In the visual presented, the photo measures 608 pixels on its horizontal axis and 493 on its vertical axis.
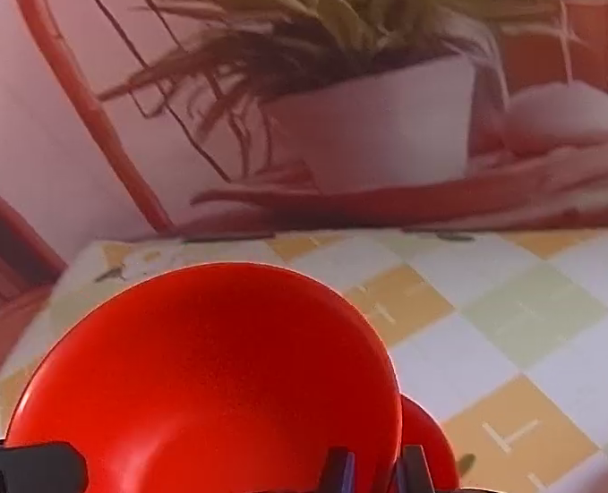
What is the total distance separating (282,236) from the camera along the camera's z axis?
45.8 centimetres

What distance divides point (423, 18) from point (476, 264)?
0.490 feet

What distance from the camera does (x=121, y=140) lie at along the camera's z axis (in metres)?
0.483

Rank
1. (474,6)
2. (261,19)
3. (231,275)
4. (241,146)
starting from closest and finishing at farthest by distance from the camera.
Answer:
(231,275), (474,6), (261,19), (241,146)

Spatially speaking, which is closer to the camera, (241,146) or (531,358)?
(531,358)

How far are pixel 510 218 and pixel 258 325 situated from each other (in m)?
0.306

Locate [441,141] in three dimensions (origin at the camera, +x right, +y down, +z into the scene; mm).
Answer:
(90, -70, 436)

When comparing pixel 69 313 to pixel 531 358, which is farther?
pixel 69 313

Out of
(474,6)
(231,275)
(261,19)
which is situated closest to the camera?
(231,275)

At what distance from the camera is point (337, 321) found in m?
0.173

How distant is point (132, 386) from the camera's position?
19.2 cm

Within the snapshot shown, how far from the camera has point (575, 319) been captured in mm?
303

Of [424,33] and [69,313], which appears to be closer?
[424,33]

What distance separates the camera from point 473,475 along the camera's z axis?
0.866 ft

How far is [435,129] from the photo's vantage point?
43.1cm

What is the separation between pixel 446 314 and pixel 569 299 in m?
0.064

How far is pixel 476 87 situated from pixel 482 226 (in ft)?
0.336

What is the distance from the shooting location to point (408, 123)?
0.435 metres

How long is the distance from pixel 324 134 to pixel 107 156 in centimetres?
16.9

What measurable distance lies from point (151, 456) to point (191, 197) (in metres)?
0.354

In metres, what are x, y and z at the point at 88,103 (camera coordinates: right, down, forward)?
(-0.155, -0.103, 0.455)

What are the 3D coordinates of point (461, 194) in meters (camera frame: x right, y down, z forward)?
(0.107, -0.036, 0.451)

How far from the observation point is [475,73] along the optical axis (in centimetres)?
40.0
